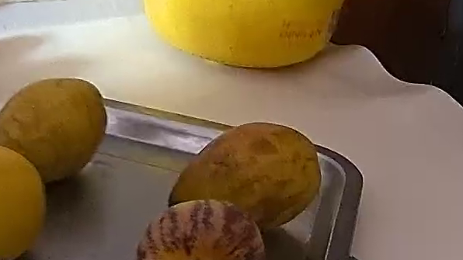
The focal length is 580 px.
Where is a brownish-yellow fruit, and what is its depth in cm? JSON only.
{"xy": [248, 162], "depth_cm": 26.4}
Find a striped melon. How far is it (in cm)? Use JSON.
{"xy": [199, 259], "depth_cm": 21.7}
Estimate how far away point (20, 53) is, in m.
0.48
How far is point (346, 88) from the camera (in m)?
0.47
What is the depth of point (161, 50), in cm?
50.8
